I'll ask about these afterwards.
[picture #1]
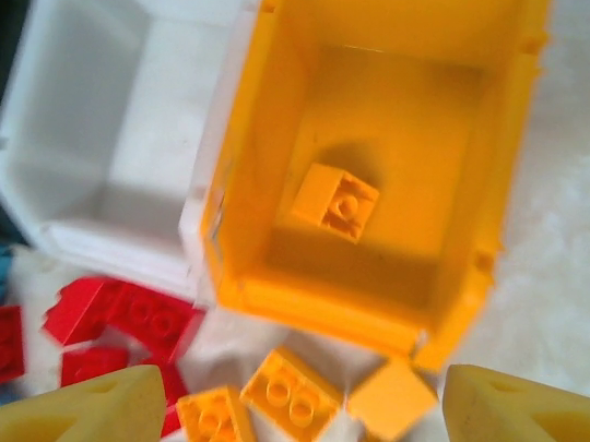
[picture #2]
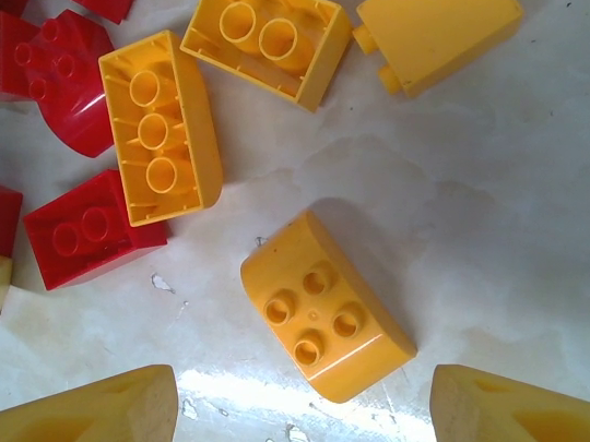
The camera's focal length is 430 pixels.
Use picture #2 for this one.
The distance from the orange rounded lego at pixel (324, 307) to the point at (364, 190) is 0.04 m.
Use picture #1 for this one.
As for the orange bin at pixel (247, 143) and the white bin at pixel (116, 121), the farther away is the white bin.
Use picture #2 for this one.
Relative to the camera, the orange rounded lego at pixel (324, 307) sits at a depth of 0.14 m.
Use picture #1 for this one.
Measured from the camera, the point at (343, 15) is 0.23 m away.
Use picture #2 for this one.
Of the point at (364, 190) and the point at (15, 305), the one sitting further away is the point at (15, 305).
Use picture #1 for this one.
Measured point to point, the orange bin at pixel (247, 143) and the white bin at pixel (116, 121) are 0.14 m apart.
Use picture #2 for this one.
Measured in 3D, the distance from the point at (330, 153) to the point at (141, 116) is 0.07 m.
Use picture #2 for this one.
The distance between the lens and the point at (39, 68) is 0.17 m.
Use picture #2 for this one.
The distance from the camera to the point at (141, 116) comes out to 0.16 m.
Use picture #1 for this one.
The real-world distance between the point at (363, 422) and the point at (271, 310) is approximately 0.09 m.
